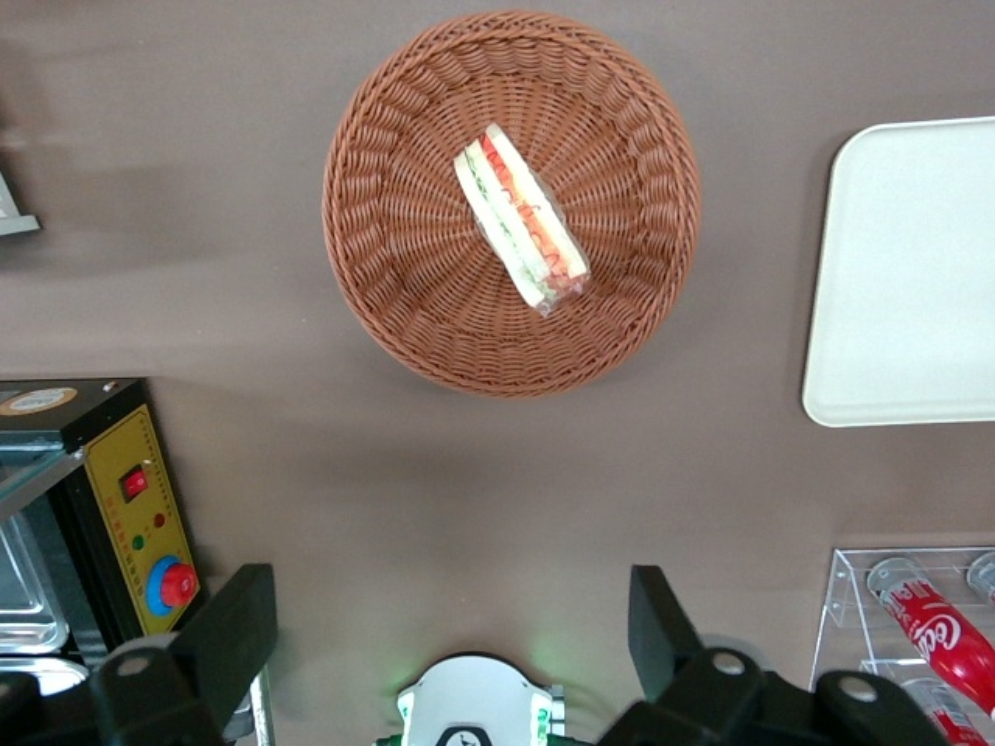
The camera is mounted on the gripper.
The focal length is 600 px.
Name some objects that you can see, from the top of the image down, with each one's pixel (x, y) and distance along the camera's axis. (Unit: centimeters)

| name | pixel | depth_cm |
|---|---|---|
| wrapped sandwich | [520, 219] | 43.2 |
| brown wicker basket | [408, 255] | 52.5 |
| white tray | [904, 322] | 53.8 |
| black and yellow oven | [95, 547] | 52.5 |
| clear plastic bin | [855, 631] | 67.1 |
| red soda bottle | [946, 639] | 53.2 |

